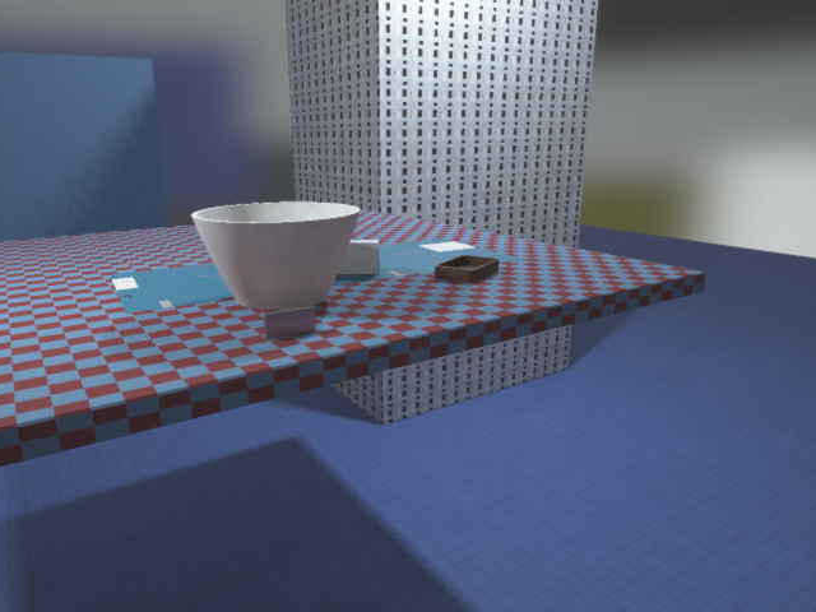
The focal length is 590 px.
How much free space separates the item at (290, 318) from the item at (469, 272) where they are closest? 26 cm.
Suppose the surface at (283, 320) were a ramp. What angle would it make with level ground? 90 degrees.
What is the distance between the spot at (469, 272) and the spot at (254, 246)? 30 cm.
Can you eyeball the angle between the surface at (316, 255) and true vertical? 22 degrees.
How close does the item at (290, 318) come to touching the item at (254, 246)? 6 cm.
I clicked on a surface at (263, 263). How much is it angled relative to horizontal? 68 degrees.
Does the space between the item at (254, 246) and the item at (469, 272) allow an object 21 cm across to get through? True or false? False.
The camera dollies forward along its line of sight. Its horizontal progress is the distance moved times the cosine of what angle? 16 degrees.
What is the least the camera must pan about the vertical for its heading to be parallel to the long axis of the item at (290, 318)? 58 degrees.
